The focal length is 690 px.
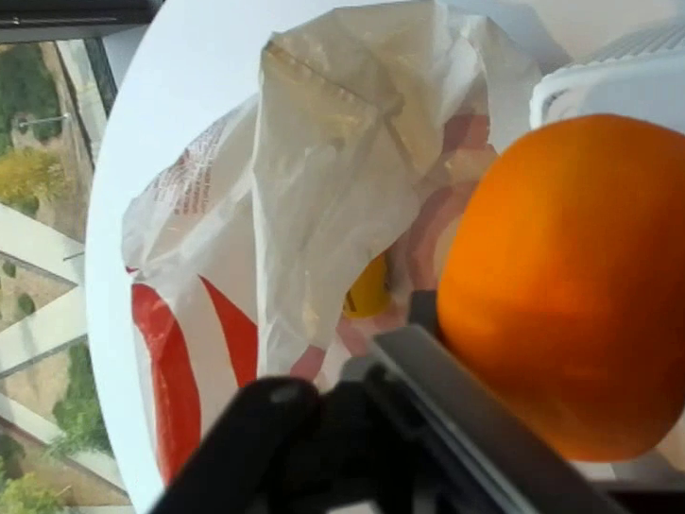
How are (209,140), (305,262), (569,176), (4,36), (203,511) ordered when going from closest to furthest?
(203,511) < (569,176) < (305,262) < (209,140) < (4,36)

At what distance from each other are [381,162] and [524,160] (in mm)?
269

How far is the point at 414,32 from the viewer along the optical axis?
36.7 cm

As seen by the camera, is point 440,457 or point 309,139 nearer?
point 440,457

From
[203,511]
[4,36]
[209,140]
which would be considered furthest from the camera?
[4,36]

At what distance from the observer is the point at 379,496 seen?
4.69 inches

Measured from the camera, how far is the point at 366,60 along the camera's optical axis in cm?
38.9

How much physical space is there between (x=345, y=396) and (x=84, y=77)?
5.788ft

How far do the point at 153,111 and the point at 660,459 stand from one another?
1.537 ft

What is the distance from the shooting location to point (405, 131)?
0.404 m

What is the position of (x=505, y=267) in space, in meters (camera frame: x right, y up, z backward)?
(0.029, -0.002, -0.121)

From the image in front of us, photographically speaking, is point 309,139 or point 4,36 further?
point 4,36

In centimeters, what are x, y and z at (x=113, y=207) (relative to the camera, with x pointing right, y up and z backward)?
(-20.1, 4.5, -65.7)

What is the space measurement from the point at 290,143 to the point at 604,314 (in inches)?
10.83

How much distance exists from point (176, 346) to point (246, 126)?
144 mm

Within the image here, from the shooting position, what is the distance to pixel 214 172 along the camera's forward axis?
1.472 ft

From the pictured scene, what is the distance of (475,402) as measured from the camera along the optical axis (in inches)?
4.04

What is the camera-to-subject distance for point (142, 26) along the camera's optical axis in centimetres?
160.1

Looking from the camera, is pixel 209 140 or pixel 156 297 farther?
pixel 209 140

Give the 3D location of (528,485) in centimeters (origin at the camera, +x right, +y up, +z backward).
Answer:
(2.3, -2.8, -8.3)

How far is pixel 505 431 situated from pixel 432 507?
17 mm

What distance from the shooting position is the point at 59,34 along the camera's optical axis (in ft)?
4.743

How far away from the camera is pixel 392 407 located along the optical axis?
0.113 m
